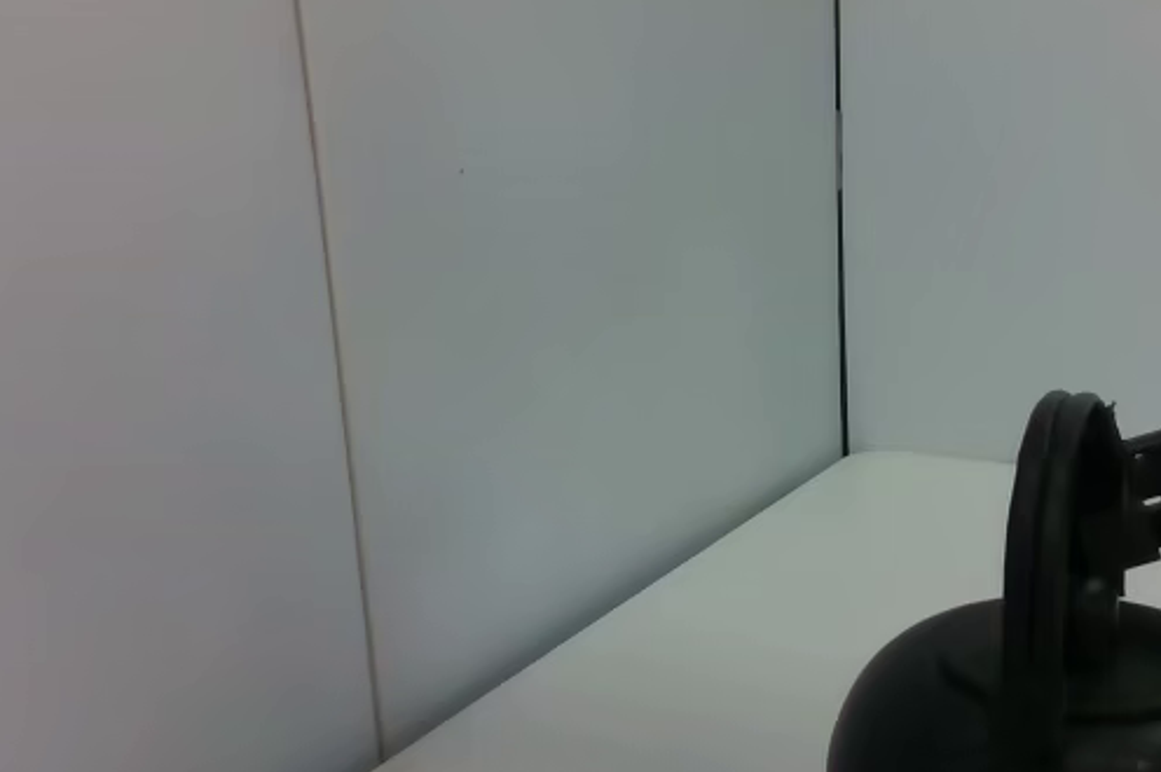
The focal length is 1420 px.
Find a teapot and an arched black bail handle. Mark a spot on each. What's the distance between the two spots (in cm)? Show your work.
Teapot: at (1068, 768), depth ≈ 34.2 cm
Arched black bail handle: at (1073, 447), depth ≈ 35.7 cm
Difference in the image plane ≈ 7.6 cm
Depth difference = 35.7 - 34.2 = 1.5 cm
Total distance = sqrt(difference in the image plane^2 + depth difference^2) = sqrt(7.6^2 + 1.5^2) = 7.7 cm
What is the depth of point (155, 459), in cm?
44.8
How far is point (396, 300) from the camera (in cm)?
52.7
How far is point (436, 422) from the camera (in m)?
0.55
